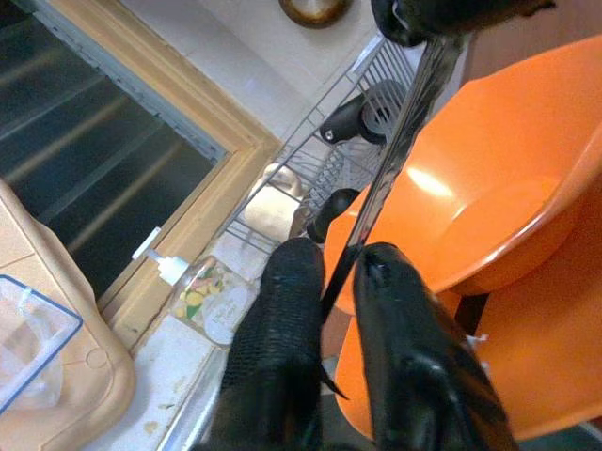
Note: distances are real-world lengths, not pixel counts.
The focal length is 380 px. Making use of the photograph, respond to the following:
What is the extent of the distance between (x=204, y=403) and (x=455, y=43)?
0.446 meters

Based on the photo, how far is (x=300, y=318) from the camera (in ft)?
0.215

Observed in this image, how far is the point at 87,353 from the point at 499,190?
1.391ft

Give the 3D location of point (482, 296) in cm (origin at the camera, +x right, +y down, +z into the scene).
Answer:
(9.8, 3.7, 21.1)

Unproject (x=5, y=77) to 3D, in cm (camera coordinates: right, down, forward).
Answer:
(-44.5, -22.7, 56.0)

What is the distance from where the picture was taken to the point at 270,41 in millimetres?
765

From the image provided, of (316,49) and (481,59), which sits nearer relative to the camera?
(481,59)

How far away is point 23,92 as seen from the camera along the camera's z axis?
565 mm

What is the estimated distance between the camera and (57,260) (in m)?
0.450

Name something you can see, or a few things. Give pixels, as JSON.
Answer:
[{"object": "thin metal utensil", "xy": [400, 142]}]

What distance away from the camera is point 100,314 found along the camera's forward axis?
0.478 metres

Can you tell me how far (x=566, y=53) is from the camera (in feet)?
0.663

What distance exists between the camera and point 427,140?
0.966ft

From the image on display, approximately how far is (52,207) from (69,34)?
302 millimetres

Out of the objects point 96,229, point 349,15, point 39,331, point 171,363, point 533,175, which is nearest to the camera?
point 533,175

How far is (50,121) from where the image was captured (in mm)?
572

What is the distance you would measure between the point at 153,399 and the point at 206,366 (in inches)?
2.65

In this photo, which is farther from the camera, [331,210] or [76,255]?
[76,255]
